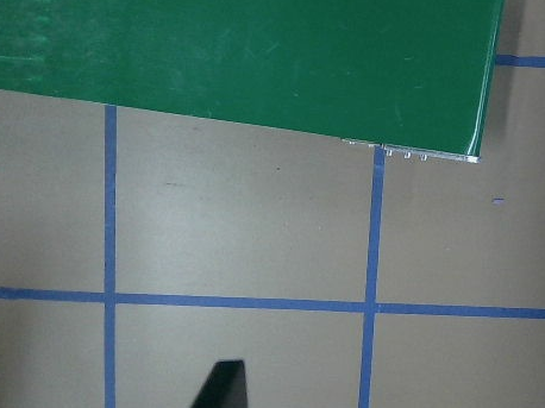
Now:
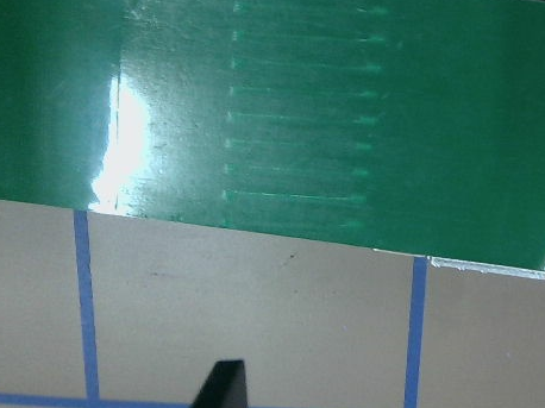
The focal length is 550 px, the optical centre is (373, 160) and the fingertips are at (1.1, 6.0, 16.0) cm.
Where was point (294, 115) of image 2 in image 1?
[274, 35]
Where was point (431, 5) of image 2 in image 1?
out of view
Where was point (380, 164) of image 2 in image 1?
[339, 73]
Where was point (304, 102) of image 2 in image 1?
[281, 26]
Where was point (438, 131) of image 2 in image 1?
[382, 50]
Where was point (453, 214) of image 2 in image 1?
[398, 111]
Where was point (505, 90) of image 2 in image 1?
[431, 22]
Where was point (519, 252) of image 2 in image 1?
[447, 140]
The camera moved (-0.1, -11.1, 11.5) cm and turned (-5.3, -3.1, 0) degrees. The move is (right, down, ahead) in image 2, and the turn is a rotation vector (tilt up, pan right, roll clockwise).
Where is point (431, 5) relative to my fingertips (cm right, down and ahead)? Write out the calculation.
In image 1: out of view, so can't triangulate
Estimated depth ≈ 30.1 cm
Right of the camera = (x - centre x) × depth / focal length = (431 - 373) × 30.1 / 550 = 3.2 cm
Down from the camera = (y - centre y) × depth / focal length = (5 - 160) × 30.1 / 550 = -8.5 cm
Offset = (right, down, depth) - fingertips = (3.2, -8.5, 30.1) - (1.1, 6.0, 16.0) = (2.1, -14.5, 14.1) cm
Is that point where the fingertips would close? no
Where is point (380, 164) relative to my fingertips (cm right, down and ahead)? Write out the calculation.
In image 1: (339, 73)
Lens distortion: small
With the camera's turn undone = (339, 73) rotated by (5.3, 3.1, 0) degrees = (368, 20)
Disparity in y = 20 - 164 = -144 px
Pixels from centre = 20 - 160 = -140 px
Depth = (focal length × move down - pixels from centre × move ahead) / disparity = (550 × (-11.1) - (-140) × 11.5) / (-144) = (-6105 - (-1610)) / (-144) = -4495 / (-144) = 31.2 cm
Right of the camera = (x - centre x) × depth / focal length = (380 - 373) × 31.2 / 550 = 0.4 cm
Down from the camera = (y - centre y) × depth / focal length = (164 - 160) × 31.2 / 550 = 0.2 cm
Offset = (right, down, depth) - fingertips = (0.4, 0.2, 31.2) - (1.1, 6.0, 16.0) = (-0.7, -5.8, 15.2) cm
Is that point where the fingertips would close? no
